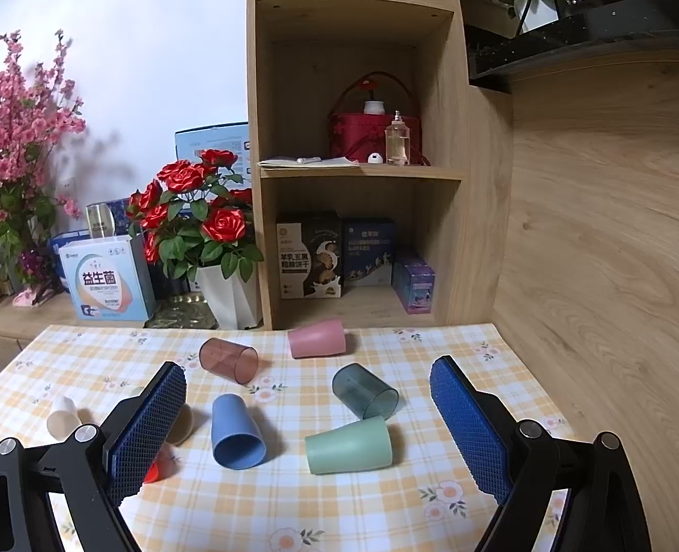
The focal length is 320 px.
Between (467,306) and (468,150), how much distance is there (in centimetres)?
36.0

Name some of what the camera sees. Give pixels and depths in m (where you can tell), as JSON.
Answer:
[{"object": "green cup", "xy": [350, 446], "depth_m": 0.359}, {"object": "wooden wall", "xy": [623, 272]}, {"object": "blue cup", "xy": [236, 433], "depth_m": 0.352}]

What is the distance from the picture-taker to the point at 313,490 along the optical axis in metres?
0.349

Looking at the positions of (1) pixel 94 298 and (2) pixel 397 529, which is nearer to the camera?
(2) pixel 397 529

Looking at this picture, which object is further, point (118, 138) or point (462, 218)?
point (118, 138)

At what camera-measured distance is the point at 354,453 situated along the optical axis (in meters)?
0.355

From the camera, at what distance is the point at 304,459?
1.303 ft

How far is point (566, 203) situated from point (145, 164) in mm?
1152

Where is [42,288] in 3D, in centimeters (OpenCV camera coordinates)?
(-111.3, 4.4, 83.2)

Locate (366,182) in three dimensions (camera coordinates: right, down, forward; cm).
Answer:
(8.7, -28.4, 95.5)

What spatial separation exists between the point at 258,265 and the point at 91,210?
60.8 cm

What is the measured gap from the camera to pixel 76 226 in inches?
36.27

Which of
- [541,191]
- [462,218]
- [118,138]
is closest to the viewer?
[541,191]

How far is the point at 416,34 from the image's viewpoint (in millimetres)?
640

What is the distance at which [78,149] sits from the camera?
81.9cm

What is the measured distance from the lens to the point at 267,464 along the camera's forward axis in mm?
384

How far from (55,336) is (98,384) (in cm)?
31.3

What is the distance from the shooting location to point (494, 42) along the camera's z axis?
1.649 ft
